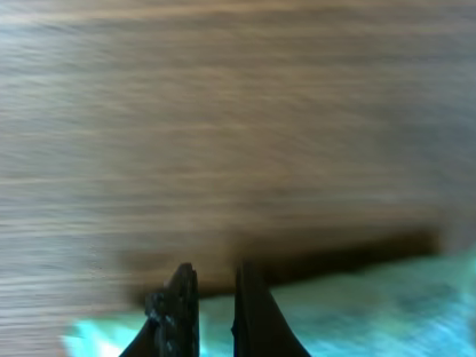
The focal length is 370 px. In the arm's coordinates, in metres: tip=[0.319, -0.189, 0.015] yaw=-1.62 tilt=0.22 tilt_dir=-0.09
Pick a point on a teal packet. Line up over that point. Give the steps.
Teal packet: at (397, 310)
Spot straight below the gripper: (215, 235)
Error right in the image: about 0.060 m
Error up in the image: about -0.025 m
Image right, in the arm's axes = (cos(yaw), sin(yaw)) = (cos(-1.62), sin(-1.62)) = (-0.049, -0.999)
Image up, in the arm's axes = (-sin(yaw), cos(yaw)) = (0.999, -0.049)
Move = error right * image right + error up * image up = 0.060 * (-0.049, -0.999) + (-0.025) * (0.999, -0.049) = (-0.028, -0.059) m
Target = tip + move = (0.319, -0.189) + (-0.028, -0.059) = (0.291, -0.248) m
Length of the move = sqrt((-0.028)^2 + (-0.059)^2) = 0.065 m
Lined up before the move (within 0.02 m)? 0.065 >= 0.02, so no
